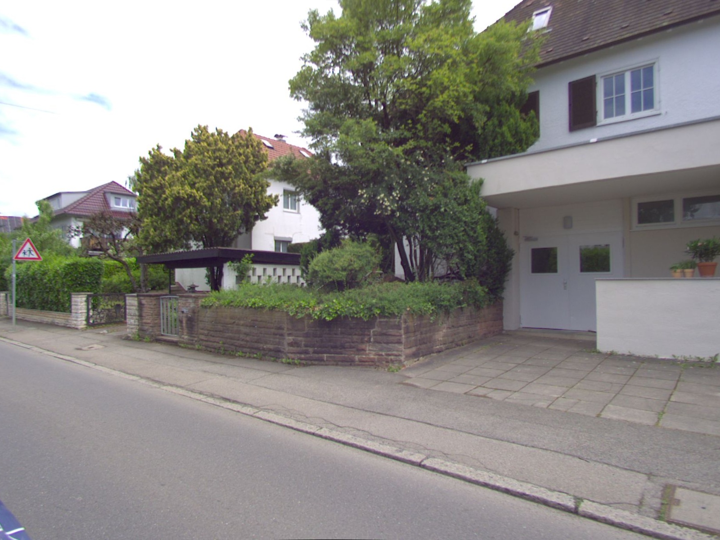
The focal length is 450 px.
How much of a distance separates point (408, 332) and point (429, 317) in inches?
29.3

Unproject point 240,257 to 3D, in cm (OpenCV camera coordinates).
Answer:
(-387, -39, 1438)

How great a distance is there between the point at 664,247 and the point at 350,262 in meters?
6.30

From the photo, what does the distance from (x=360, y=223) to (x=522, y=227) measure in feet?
13.3

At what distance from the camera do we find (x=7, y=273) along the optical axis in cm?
2113

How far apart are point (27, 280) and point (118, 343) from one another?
27.2 feet

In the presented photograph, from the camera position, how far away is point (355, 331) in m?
7.50

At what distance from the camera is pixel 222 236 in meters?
19.9

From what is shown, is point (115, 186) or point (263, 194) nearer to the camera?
point (263, 194)

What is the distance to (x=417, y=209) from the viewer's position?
905cm

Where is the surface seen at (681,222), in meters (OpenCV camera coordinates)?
(6.27, -0.91, 9.14)

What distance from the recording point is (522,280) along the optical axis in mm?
11038

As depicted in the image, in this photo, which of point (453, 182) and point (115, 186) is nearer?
point (453, 182)

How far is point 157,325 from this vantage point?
35.9 ft

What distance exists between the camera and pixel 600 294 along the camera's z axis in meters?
8.15

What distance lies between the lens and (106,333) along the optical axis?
12.8m

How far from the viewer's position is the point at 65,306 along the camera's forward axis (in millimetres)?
14977

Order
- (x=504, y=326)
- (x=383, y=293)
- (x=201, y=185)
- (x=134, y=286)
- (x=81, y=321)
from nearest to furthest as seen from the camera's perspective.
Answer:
(x=383, y=293), (x=504, y=326), (x=81, y=321), (x=201, y=185), (x=134, y=286)

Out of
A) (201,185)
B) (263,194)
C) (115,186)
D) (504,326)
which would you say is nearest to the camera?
(504,326)

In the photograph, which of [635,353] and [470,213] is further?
[470,213]

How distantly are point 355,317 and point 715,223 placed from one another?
701 centimetres

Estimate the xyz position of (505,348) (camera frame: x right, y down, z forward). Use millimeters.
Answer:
(2710, 1415, 8564)

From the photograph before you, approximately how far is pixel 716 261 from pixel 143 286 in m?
21.1
